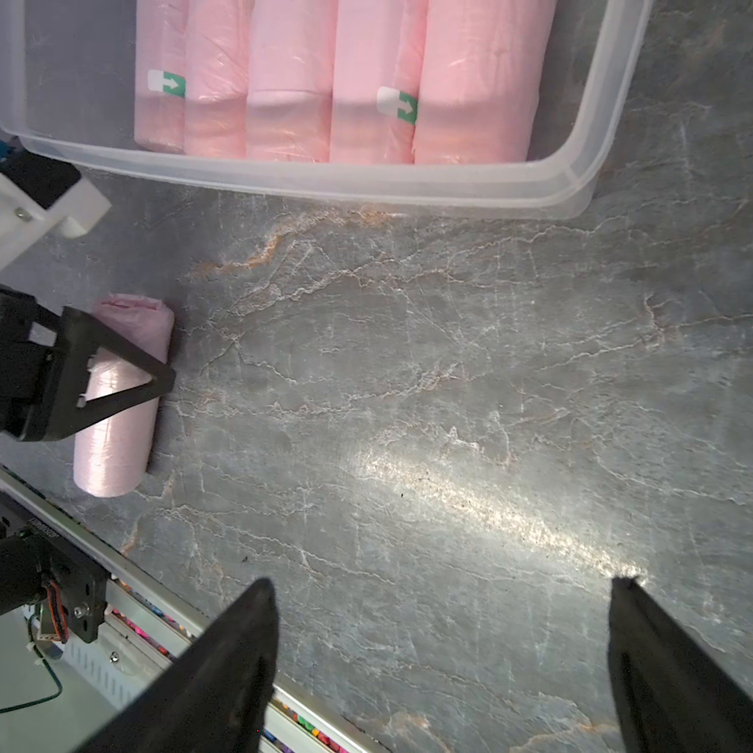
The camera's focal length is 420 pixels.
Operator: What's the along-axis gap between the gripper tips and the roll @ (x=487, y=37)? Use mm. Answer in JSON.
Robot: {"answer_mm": 125}
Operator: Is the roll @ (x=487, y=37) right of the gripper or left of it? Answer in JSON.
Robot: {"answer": "right"}
